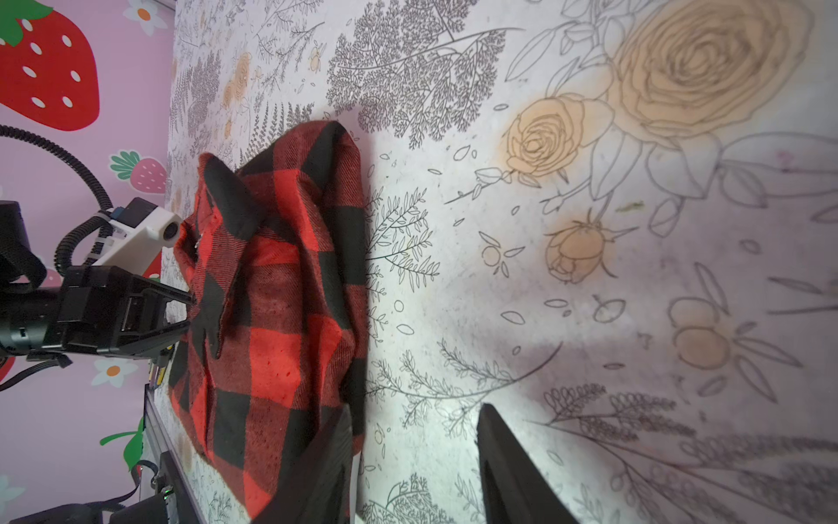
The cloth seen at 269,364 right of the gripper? No.
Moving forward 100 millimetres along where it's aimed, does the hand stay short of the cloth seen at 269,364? No.
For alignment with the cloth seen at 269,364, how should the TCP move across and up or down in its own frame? 78 millimetres left, 34 millimetres down.
